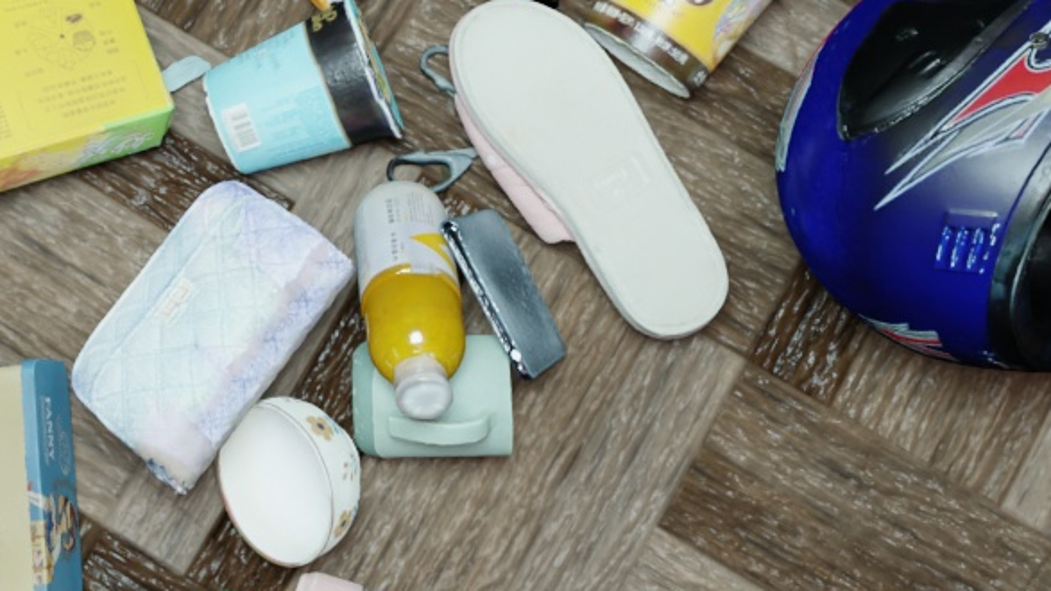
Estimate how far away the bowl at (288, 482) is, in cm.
112.6
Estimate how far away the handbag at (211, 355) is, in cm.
112.0
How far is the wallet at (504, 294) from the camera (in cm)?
113.7
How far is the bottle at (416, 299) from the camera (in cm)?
110.1
